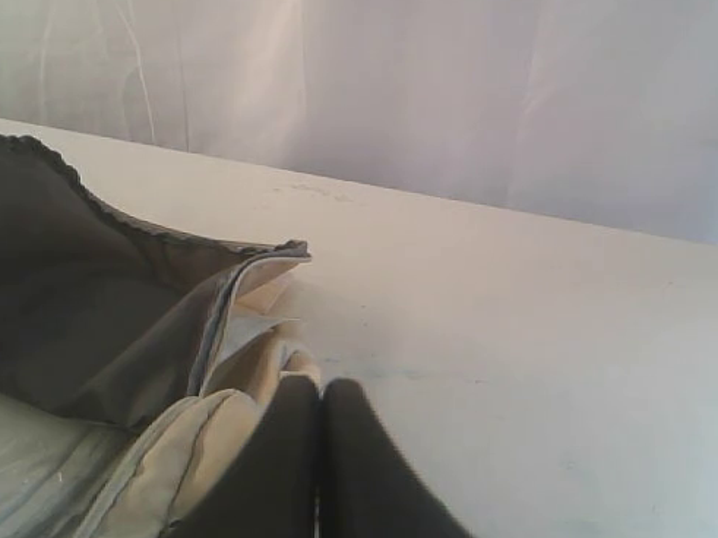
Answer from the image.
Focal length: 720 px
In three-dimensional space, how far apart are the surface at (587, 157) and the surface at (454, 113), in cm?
Best guess: 15.0 centimeters.
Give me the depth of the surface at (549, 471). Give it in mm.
Somewhere near 542 millimeters.
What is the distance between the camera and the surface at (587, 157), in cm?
That's 79.1 centimeters.
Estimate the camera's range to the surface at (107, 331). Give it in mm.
I'd say 510 millimeters.
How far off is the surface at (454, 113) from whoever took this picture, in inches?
Roughly 31.1 inches from the viewpoint.
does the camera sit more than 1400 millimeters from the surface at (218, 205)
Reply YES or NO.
NO
